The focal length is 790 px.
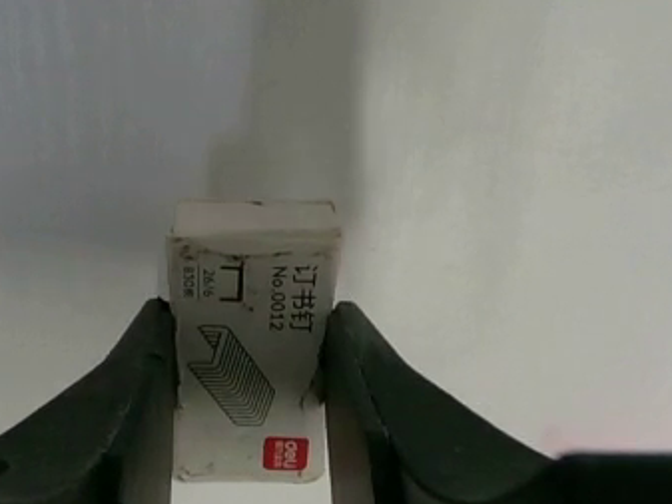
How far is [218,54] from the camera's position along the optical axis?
14.4cm

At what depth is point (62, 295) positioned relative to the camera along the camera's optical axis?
162 millimetres

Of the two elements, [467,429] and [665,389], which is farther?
[665,389]

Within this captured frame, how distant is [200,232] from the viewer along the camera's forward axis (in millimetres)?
126

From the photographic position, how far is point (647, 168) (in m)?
0.172

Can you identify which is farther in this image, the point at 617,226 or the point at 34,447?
the point at 617,226

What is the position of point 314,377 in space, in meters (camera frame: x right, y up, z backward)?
(-0.004, -0.022, -0.141)

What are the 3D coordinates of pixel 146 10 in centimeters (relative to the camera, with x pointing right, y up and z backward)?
(-3.4, 4.4, -13.8)

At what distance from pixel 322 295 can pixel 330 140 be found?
3.8 centimetres

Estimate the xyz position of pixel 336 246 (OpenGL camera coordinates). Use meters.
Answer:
(0.000, 0.001, -0.130)

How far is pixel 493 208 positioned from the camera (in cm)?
17.1

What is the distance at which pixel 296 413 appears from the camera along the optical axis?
0.471 ft

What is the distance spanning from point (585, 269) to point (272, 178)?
0.247 feet

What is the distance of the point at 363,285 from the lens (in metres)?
0.174

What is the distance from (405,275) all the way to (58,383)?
0.081 metres

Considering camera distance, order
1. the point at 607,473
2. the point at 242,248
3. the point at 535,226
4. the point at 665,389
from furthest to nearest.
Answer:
the point at 665,389
the point at 535,226
the point at 242,248
the point at 607,473

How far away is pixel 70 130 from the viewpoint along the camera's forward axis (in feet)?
0.479

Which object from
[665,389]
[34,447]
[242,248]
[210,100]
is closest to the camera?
[34,447]

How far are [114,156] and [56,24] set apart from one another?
2.7 centimetres

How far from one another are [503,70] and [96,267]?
92mm

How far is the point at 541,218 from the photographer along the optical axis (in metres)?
0.174

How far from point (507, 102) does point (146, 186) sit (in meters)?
0.074

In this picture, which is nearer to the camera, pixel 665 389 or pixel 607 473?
pixel 607 473
